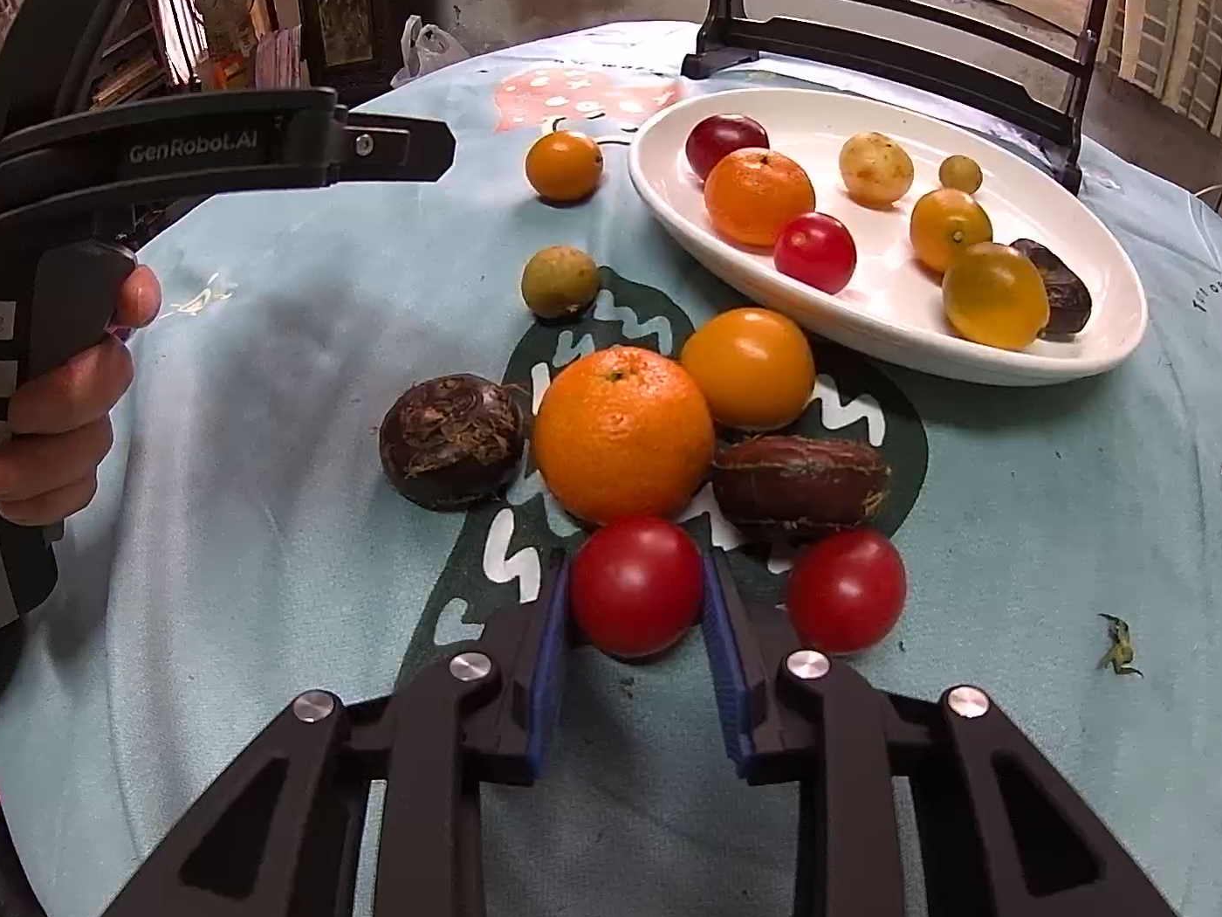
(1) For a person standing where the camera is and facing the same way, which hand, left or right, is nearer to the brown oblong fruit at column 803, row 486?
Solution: right
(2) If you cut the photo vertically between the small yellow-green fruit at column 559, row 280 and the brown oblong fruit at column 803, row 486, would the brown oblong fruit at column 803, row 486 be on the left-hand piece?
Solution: no
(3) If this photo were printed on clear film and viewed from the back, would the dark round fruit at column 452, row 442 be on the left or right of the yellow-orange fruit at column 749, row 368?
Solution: right
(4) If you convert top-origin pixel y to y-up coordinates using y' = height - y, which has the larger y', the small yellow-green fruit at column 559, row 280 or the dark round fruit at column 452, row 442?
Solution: the small yellow-green fruit
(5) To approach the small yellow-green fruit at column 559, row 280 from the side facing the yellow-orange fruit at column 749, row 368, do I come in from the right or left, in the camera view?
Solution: right
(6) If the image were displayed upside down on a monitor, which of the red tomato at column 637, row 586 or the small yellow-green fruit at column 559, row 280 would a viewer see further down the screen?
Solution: the small yellow-green fruit
